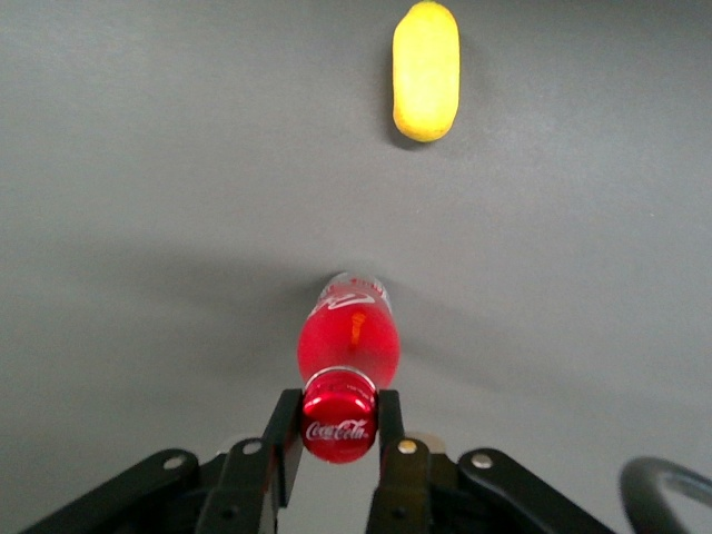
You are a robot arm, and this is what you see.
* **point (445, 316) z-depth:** 33 cm.
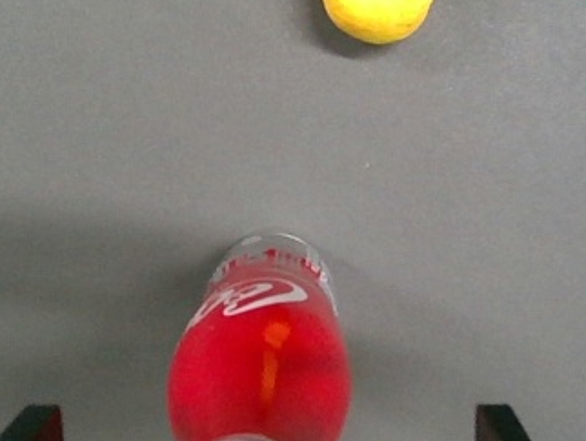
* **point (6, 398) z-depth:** 30 cm.
